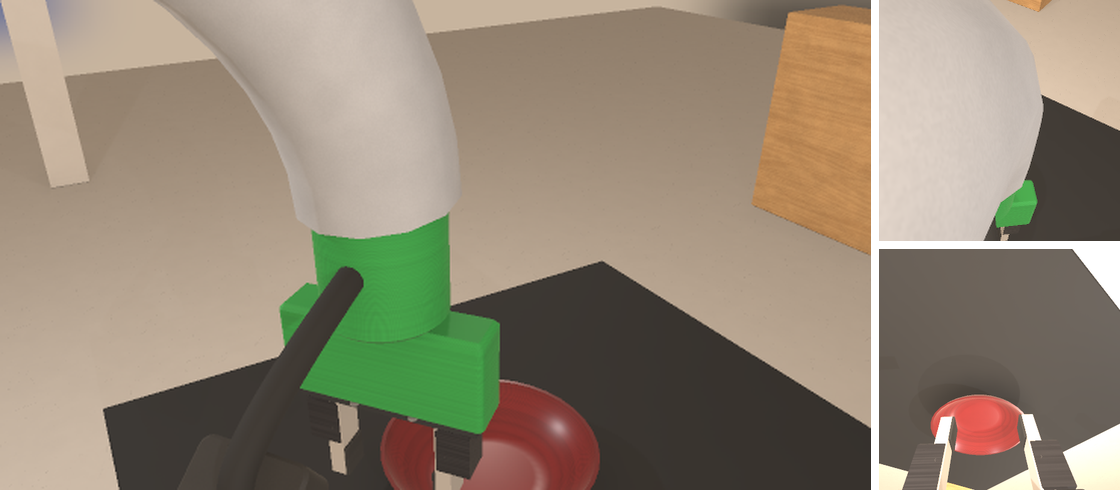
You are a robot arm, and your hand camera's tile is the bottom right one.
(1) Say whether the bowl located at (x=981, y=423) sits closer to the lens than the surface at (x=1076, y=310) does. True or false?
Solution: false
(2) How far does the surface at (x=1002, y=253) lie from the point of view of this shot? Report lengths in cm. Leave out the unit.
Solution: 15.3
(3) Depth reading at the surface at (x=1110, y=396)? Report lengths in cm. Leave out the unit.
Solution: 28.3
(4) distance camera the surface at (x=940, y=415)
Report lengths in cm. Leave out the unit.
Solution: 25.1
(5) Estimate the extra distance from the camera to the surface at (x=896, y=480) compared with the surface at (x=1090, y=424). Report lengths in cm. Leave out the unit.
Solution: 148.3
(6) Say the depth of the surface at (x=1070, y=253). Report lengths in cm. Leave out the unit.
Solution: 15.9
